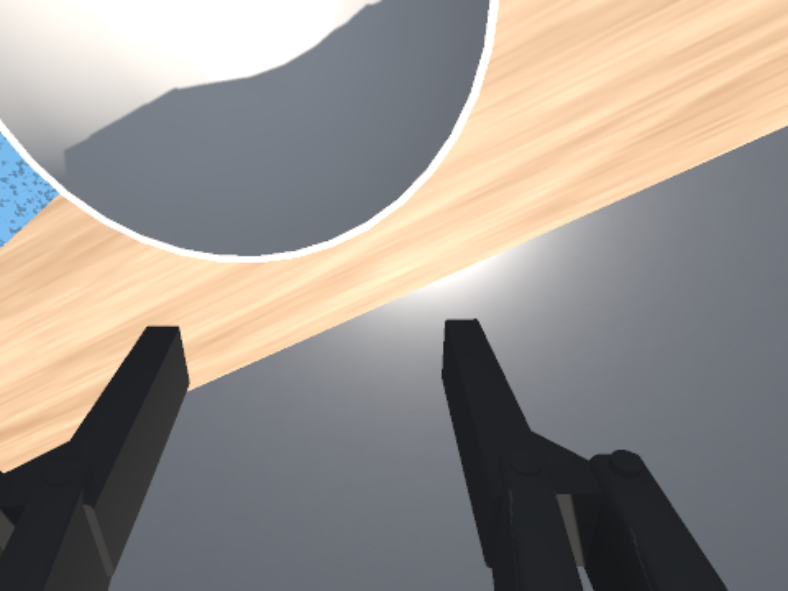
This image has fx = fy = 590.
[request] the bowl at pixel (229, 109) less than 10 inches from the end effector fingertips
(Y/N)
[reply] Y.
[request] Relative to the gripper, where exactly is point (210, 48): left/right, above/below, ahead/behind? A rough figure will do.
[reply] 2 inches left, 2 inches up and 7 inches forward.
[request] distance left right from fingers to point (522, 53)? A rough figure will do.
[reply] 3 inches right.
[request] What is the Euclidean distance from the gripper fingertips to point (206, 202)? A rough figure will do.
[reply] 6 inches away.
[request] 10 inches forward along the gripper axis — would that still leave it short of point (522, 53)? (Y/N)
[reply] N.
